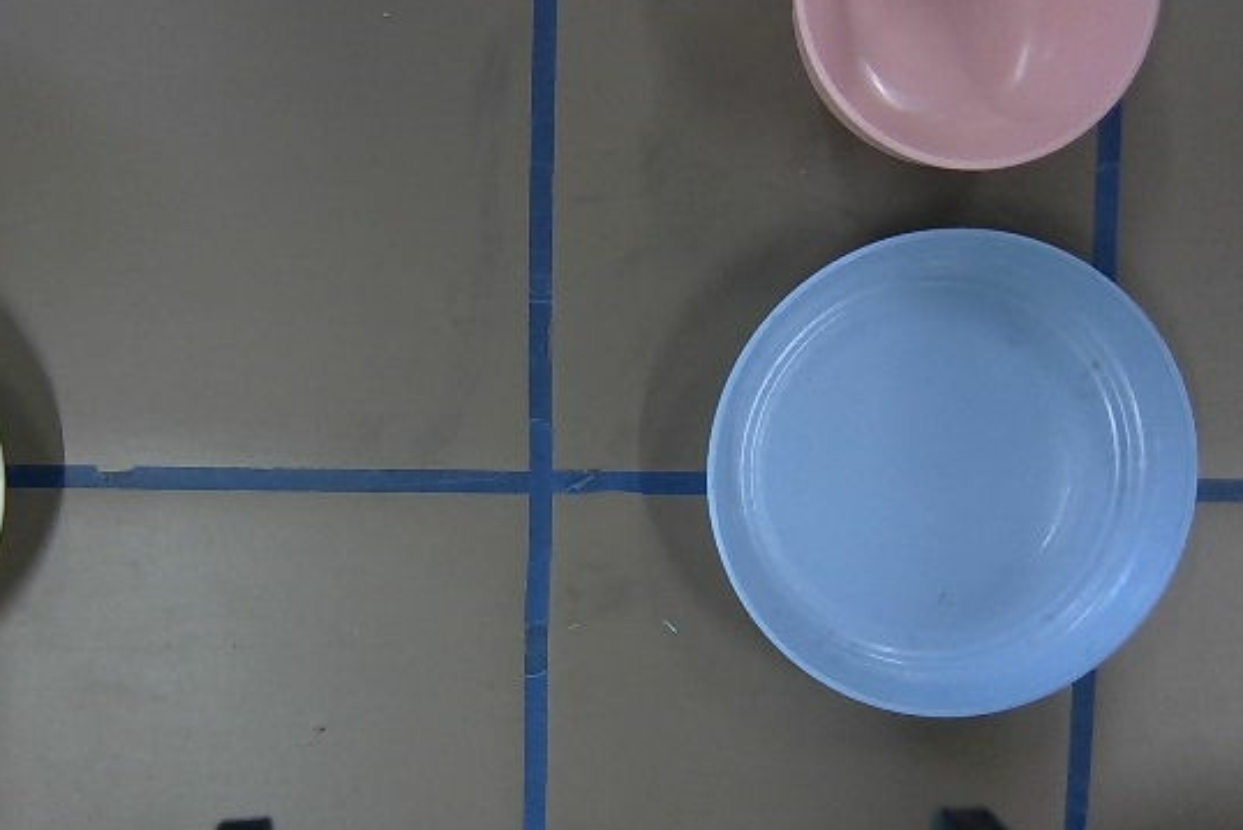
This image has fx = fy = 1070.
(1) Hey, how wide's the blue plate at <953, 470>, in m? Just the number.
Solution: 0.199
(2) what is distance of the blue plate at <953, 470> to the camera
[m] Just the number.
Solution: 0.461
